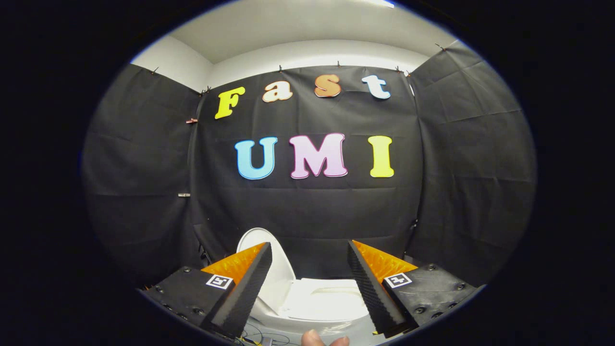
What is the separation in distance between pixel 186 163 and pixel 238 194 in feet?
1.986

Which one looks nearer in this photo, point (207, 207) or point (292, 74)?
point (292, 74)

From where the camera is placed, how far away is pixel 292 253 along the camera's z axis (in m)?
1.029

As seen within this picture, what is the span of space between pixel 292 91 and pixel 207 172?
990 millimetres

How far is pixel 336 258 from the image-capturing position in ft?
3.248

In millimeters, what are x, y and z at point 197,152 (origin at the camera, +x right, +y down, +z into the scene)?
(-997, -224, 1058)

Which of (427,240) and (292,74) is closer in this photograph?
(427,240)

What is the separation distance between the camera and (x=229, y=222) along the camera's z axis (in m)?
1.076

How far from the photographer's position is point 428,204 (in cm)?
84.7

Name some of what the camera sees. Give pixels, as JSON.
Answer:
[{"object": "white toilet", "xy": [326, 302]}]

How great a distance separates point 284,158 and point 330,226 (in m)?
0.603

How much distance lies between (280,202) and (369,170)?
631 mm

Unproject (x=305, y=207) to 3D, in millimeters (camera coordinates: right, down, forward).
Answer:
(-43, 247, 998)

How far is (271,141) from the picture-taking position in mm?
1001

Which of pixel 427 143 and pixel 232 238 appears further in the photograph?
pixel 232 238

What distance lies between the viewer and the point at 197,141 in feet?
3.475

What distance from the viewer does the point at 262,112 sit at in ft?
3.276

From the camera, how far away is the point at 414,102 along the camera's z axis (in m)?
0.865
